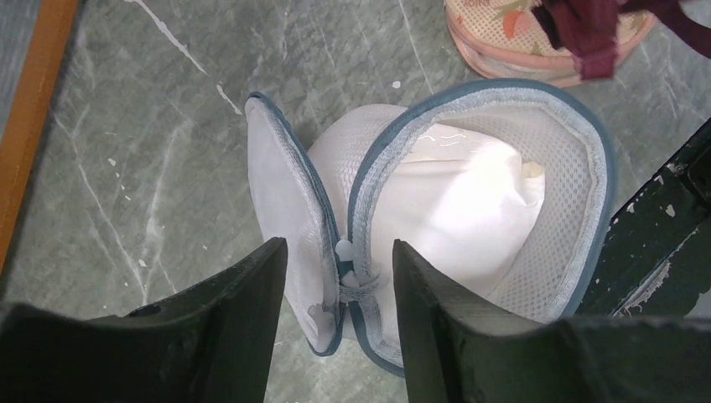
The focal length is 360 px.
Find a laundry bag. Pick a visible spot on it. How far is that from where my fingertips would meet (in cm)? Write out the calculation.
Where the fingertips would meet: at (339, 246), depth: about 14.9 cm
Laundry bag: at (469, 174), depth: about 25.6 cm
Ahead = object depth - fingertip depth = 25.6 - 14.9 = 10.7 cm
Right of the fingertips: about 8.8 cm
Down from the fingertips: about -3.8 cm
Total distance = sqrt(ahead^2 + right^2 + down^2) = sqrt(10.7^2 + 8.8^2 + (-3.8)^2) = 14.4 cm
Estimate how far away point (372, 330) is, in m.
0.168
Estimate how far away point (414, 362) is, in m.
0.094
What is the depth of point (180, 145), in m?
0.288
